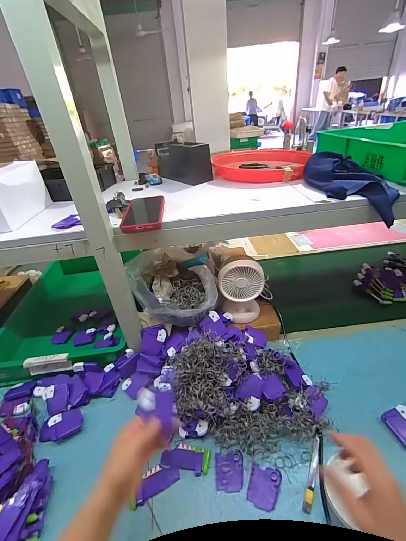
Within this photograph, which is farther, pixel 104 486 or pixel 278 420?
pixel 278 420

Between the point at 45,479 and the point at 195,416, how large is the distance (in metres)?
0.28

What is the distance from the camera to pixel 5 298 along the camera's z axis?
902 mm

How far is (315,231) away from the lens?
1.23 meters

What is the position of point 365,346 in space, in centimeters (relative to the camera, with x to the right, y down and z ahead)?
(41.5, 19.4, 66.5)

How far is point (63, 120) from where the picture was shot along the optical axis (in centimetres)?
37.7

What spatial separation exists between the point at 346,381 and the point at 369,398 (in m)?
0.05

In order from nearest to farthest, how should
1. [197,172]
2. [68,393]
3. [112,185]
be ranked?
[68,393], [197,172], [112,185]

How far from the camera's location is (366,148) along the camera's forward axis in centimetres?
66.3

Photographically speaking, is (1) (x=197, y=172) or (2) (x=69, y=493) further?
(1) (x=197, y=172)

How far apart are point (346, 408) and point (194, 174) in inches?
25.95

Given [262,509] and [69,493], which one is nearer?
[262,509]

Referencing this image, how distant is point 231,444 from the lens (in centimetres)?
49.8

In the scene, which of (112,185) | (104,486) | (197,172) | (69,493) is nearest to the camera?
(104,486)

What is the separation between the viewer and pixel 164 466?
19.11 inches

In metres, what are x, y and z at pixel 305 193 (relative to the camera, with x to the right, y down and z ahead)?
(0.233, -0.176, 0.593)

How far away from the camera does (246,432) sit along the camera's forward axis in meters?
0.51

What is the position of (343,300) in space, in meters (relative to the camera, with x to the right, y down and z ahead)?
(0.483, 0.104, 0.897)

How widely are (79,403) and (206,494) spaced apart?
0.33 meters

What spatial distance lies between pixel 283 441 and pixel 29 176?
797mm

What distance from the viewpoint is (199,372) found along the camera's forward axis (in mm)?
523

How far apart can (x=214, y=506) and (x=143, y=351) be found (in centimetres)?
32.2

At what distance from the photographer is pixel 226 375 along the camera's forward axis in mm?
543
